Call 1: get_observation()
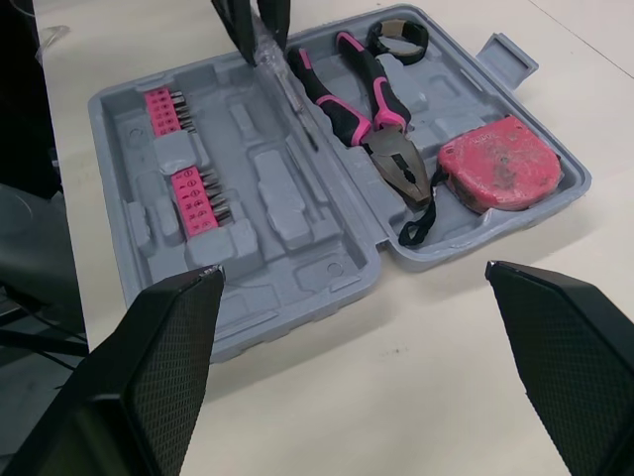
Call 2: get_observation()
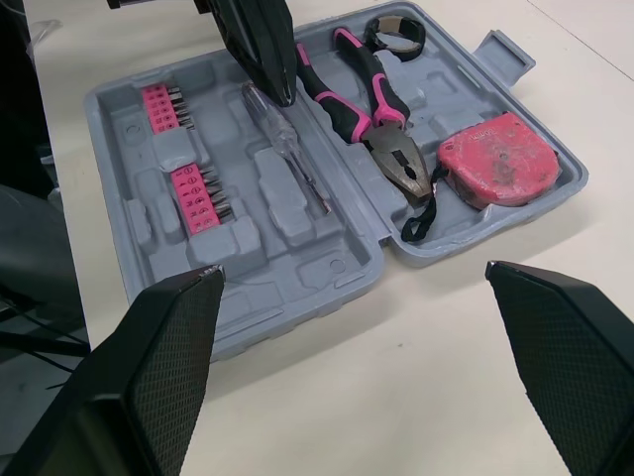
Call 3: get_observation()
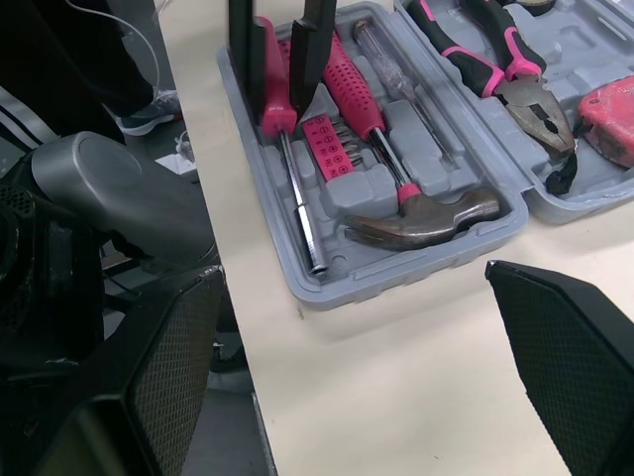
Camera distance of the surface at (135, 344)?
approx. 6.4 centimetres
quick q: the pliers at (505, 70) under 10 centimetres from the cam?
no
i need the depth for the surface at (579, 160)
approx. 20.8 centimetres
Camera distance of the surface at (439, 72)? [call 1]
approx. 27.3 centimetres
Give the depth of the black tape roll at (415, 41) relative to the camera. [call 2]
approx. 28.5 centimetres
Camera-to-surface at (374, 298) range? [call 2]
approx. 19.9 centimetres
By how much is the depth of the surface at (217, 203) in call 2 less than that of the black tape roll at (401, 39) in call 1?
8.0 centimetres
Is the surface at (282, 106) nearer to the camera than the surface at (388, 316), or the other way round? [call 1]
the surface at (388, 316)
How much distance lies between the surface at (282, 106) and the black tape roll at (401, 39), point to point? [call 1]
approx. 12.1 centimetres
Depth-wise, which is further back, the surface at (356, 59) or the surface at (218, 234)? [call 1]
the surface at (356, 59)
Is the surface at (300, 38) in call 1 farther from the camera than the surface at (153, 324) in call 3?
yes
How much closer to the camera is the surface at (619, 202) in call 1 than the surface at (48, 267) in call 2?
11.8 centimetres
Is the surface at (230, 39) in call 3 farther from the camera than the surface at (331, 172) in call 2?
no
